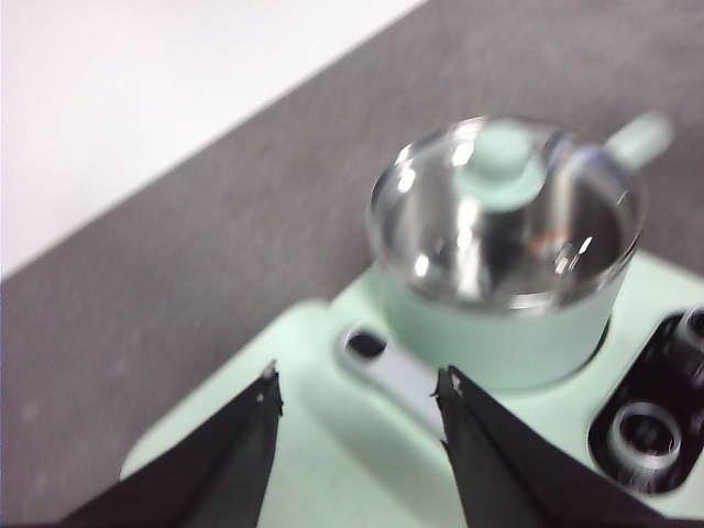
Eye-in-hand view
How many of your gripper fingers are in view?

Two

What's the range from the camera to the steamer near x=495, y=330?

I'd say 26.5 cm.

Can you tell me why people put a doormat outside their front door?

People use a doormat so they can wipe dirt off their shoes before going inside.

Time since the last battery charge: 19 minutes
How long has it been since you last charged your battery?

It has been 19 minutes since my last battery charge.

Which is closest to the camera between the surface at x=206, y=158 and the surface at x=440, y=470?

The surface at x=440, y=470 sits closer.

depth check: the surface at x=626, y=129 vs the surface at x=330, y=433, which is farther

The more distant is the surface at x=626, y=129.

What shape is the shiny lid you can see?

Round, like a circle

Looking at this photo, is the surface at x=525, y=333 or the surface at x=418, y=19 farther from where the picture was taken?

Probably the surface at x=418, y=19.

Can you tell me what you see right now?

I see a pale green pot with a shiny metal lid on a pale green surface, with my dark gripper fingers in front of it.

